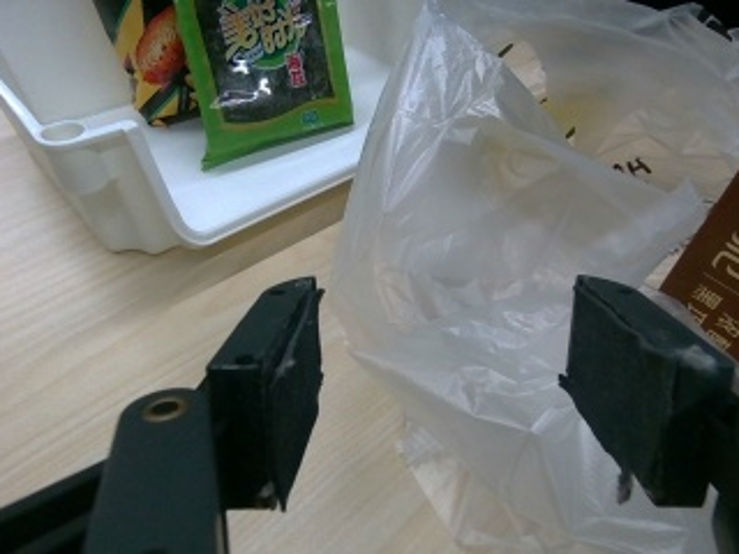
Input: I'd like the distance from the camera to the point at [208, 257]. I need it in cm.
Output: approximately 27.6 cm
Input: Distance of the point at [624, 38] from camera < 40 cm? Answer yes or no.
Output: yes
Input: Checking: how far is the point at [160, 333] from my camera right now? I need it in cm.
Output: approximately 24.1 cm
